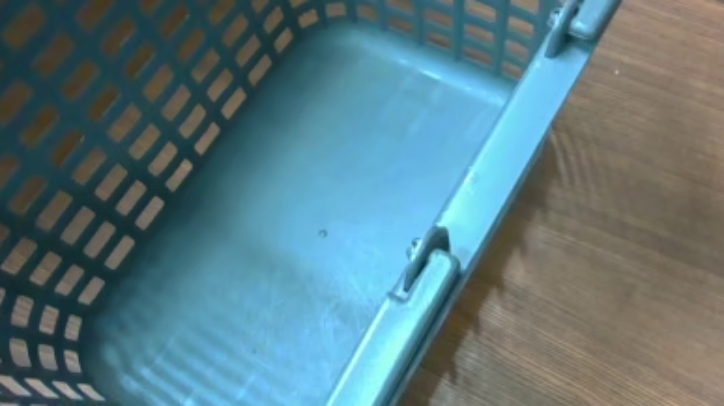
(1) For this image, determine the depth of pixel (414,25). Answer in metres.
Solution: It's about 0.50 m away.
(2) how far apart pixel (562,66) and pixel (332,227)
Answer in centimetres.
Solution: Somewhere around 28 cm.
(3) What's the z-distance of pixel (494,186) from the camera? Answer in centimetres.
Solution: Roughly 20 cm.
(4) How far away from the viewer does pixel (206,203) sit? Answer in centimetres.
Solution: It's 49 cm away.
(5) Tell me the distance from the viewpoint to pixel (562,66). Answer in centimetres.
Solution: 22 cm.
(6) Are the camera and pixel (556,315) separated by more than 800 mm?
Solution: no
